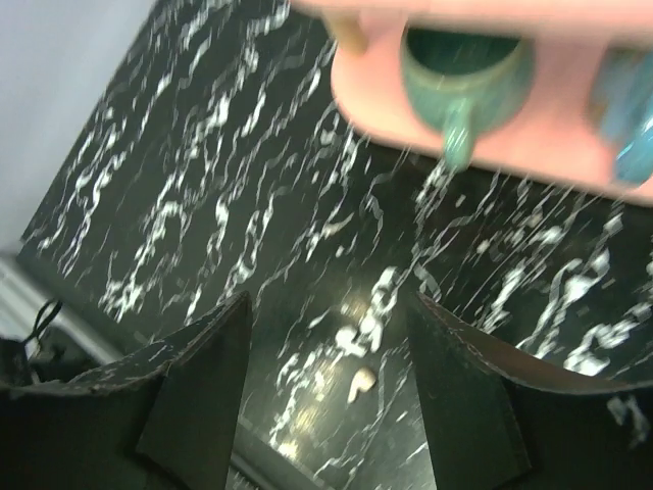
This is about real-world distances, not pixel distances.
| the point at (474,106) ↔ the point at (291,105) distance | 247 mm |
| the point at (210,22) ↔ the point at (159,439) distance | 621 mm |
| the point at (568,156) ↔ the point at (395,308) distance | 194 mm |
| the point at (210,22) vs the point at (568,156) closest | The point at (568,156) |
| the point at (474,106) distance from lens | 291 mm |
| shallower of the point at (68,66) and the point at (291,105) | The point at (291,105) |
